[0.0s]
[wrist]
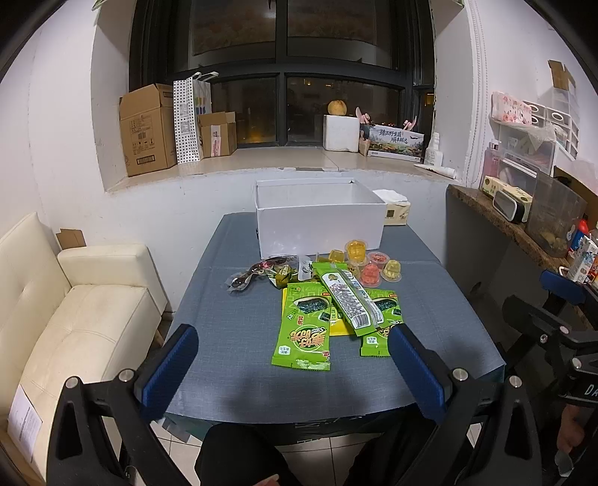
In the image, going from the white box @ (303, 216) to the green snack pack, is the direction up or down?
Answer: down
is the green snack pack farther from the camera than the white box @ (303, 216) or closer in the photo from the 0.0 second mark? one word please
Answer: closer
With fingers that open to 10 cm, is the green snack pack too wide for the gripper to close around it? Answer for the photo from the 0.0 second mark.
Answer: no
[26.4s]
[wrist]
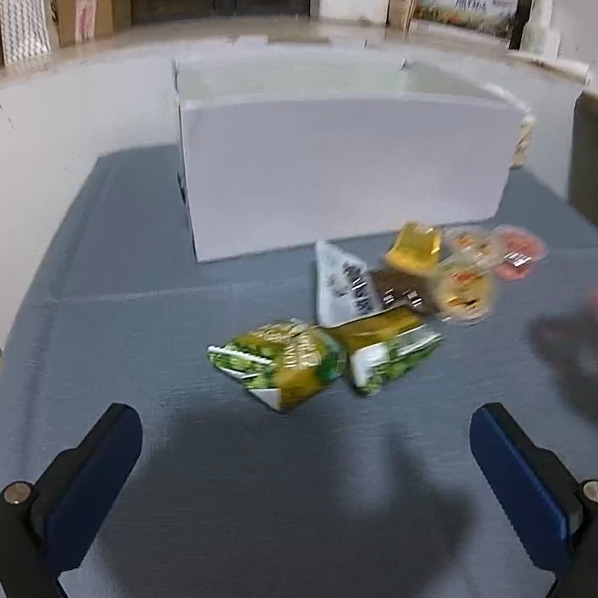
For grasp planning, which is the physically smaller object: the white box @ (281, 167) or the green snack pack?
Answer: the green snack pack
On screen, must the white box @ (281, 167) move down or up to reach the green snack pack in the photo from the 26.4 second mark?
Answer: down
